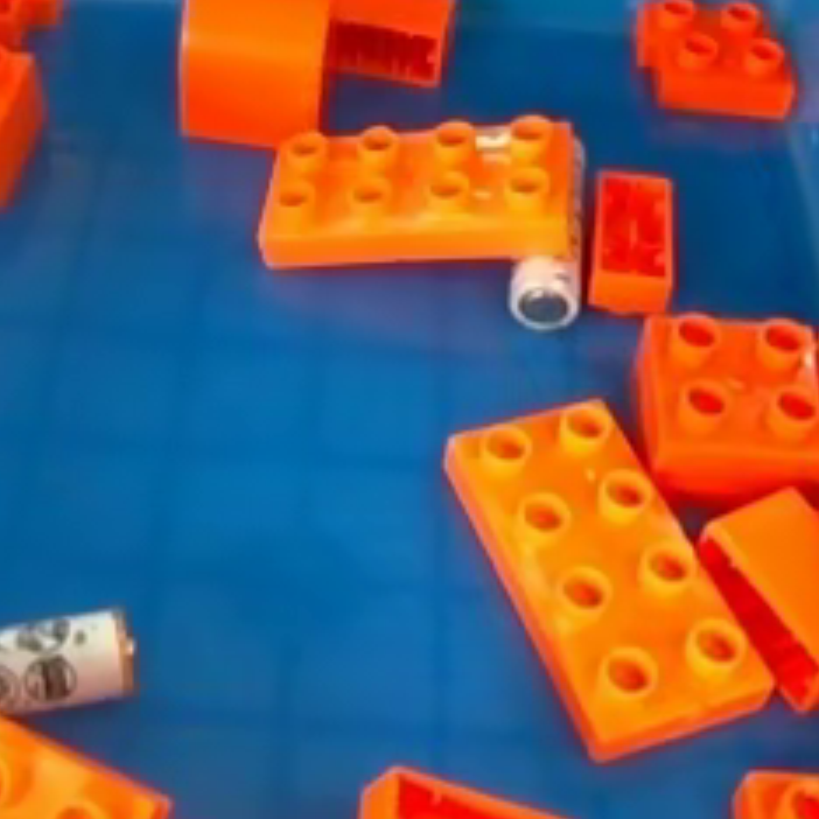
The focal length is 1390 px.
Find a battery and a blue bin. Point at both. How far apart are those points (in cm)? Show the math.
Battery: pixel (47, 663), depth: about 20.5 cm
Blue bin: pixel (204, 435), depth: about 24.6 cm
Gap in the image plane: about 3.8 cm
Depth gap = 24.6 - 20.5 = 4.1 cm
Total distance = sqrt(gap in the image plane^2 + depth gap^2) = sqrt(3.8^2 + 4.1^2) = 5.6 cm
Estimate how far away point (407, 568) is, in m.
0.23
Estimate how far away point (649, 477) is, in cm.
23.5
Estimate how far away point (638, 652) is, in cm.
20.4
